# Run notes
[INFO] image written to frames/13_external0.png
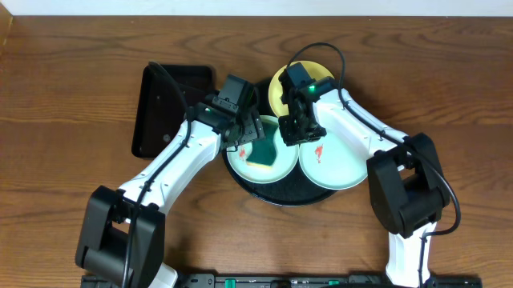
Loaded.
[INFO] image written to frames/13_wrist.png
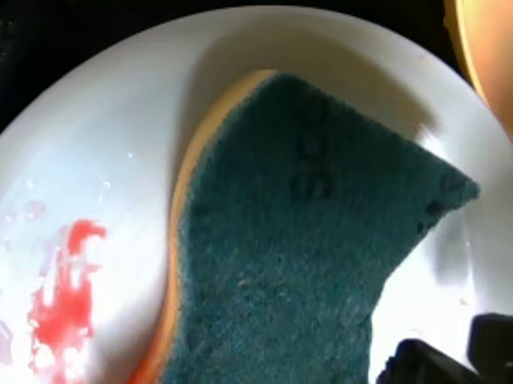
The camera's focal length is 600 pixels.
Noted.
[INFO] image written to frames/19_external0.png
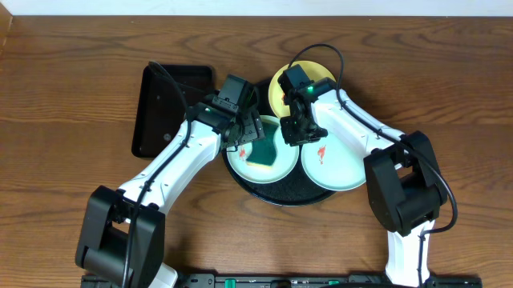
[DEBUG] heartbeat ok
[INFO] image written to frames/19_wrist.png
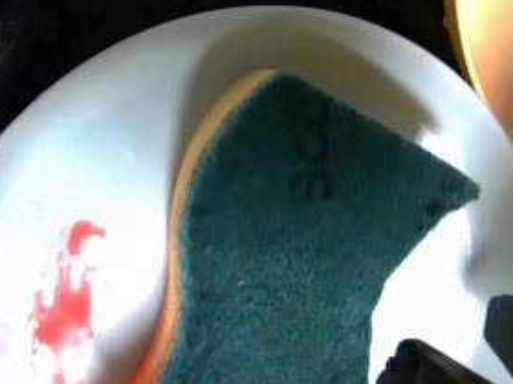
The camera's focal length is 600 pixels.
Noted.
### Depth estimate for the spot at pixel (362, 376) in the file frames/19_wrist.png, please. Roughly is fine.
18 centimeters

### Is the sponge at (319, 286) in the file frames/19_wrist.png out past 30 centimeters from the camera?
no

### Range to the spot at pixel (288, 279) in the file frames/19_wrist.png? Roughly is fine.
16 centimeters

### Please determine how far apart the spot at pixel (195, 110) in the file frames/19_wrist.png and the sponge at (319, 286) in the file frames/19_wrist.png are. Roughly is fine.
6 centimeters

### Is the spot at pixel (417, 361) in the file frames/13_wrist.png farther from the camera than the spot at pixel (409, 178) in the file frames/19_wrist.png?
no

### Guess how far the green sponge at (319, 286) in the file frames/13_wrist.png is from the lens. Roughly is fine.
16 centimeters

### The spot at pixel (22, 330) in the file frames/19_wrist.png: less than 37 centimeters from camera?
yes

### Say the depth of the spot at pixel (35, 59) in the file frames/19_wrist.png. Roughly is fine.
15 centimeters

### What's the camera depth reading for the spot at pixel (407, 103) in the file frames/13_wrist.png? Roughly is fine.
18 centimeters

